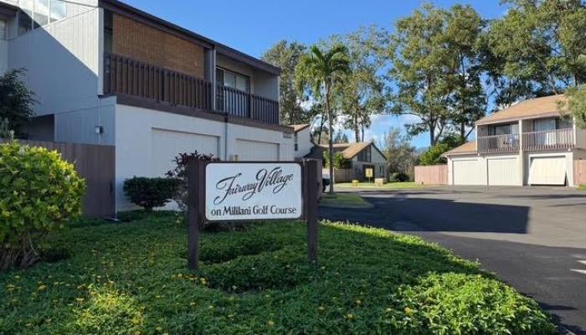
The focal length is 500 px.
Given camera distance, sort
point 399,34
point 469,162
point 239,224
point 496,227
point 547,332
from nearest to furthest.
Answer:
point 547,332 → point 239,224 → point 496,227 → point 469,162 → point 399,34

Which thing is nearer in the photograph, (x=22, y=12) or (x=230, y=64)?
(x=22, y=12)

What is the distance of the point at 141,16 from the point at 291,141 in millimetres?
7758

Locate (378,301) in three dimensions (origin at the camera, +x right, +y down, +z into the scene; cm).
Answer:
(76, 118, 439)

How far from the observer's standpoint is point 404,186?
141 ft

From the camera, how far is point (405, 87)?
179 ft

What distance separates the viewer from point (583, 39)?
4234 cm

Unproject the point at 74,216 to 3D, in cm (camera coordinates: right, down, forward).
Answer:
(-275, 62, 625)

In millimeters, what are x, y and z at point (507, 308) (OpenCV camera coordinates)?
(1879, 1235, 4340)

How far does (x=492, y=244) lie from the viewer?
10391 millimetres

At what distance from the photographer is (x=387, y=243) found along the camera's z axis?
7.75 meters

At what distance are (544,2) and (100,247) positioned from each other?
47.8 meters

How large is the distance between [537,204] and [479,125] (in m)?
24.4

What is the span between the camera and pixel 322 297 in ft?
14.5

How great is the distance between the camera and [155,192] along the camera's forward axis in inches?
473

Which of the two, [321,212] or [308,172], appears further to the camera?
[321,212]

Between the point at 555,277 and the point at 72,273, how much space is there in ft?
21.3

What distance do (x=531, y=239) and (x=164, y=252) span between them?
876 centimetres

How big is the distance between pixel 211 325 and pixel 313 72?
2178cm

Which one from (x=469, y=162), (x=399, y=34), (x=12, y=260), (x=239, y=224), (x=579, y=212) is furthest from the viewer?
(x=399, y=34)

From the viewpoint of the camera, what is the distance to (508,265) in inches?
316

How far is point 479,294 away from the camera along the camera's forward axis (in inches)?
179

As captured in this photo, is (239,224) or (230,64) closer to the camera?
(239,224)
